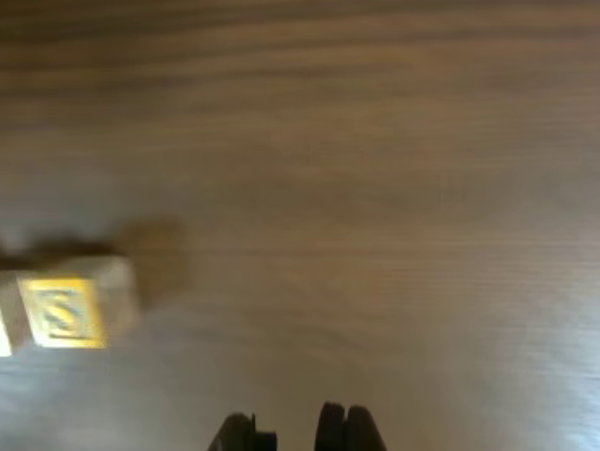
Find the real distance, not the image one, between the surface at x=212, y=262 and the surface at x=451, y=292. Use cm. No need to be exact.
About 10 cm
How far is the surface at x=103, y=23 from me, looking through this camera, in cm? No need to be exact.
About 21 cm
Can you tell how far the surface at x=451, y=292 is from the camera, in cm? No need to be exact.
About 21 cm
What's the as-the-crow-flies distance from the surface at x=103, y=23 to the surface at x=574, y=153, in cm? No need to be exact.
About 18 cm
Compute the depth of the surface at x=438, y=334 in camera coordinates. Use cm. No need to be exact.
About 21 cm
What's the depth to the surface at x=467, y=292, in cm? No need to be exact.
About 20 cm
